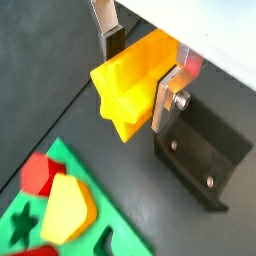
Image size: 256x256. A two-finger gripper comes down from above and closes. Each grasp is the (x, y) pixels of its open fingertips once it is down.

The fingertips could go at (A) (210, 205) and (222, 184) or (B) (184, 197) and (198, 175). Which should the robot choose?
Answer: B

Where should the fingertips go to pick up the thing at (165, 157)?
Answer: [[176, 185], [187, 167]]

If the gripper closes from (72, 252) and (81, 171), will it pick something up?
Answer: Yes

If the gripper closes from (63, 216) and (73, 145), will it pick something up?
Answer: No

